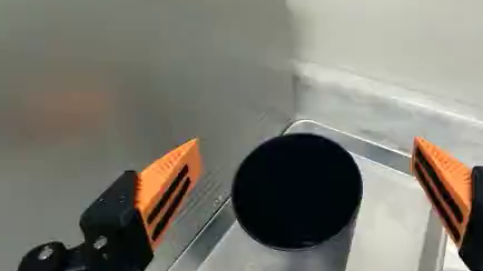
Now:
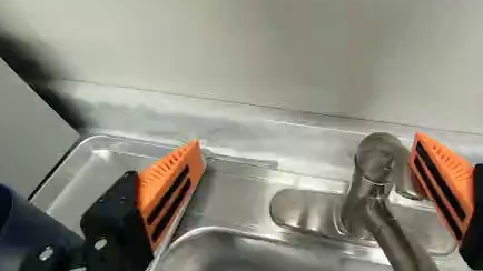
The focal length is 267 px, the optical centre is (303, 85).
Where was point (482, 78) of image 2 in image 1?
out of view
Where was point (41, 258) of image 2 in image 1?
on the gripper
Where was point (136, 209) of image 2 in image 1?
on the gripper
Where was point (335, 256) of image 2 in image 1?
out of view
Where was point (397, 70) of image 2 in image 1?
out of view
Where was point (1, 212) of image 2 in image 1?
[295, 175]
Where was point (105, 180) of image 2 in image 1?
hidden
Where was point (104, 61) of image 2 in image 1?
[356, 41]
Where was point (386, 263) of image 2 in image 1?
out of view
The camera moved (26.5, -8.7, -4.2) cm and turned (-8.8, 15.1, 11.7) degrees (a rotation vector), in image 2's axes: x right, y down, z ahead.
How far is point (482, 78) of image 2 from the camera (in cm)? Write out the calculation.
In image 1: out of view, so can't triangulate
Depth ~ 30.7 cm
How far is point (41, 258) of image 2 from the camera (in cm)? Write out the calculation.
In image 1: it moves with the camera, so can't triangulate
Depth ~ 9.8 cm
